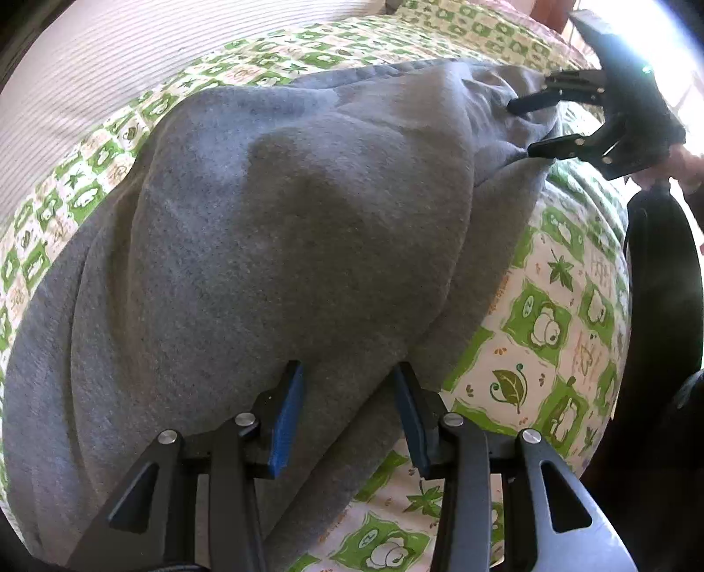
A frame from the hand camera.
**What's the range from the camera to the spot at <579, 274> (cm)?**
23.5

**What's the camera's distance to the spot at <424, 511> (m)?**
0.175

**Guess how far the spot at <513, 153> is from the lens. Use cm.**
23.1

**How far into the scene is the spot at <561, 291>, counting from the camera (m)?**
0.232

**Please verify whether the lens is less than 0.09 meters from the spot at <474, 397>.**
No.

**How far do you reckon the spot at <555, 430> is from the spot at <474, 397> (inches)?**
4.4

